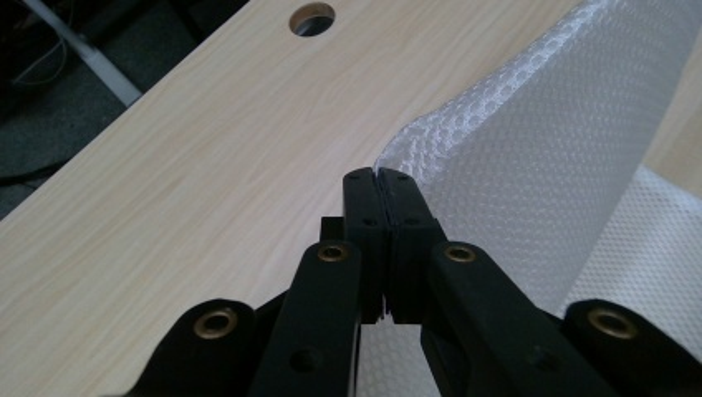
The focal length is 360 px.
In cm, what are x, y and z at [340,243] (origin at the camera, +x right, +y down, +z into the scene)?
(-0.2, 1.0, 8.0)

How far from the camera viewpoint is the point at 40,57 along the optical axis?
1350mm

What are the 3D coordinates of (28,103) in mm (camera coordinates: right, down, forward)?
(-1135, -336, 1256)

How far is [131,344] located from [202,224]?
0.332 feet

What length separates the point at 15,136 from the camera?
1201 millimetres

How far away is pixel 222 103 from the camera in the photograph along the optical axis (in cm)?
34.5

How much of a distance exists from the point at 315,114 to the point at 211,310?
275mm

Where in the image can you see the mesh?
[537, 166]

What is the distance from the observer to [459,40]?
0.331m

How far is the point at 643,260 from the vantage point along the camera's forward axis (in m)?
0.232

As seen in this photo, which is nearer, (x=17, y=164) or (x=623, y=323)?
(x=623, y=323)

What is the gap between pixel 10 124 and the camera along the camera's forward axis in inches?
48.35

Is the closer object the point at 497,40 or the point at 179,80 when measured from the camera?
the point at 497,40

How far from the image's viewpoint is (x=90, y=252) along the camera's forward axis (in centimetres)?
30.1

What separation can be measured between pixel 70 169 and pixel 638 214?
1.564 ft

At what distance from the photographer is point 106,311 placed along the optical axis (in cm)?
27.7

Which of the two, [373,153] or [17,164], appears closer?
[373,153]

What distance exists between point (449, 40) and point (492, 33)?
0.039 metres
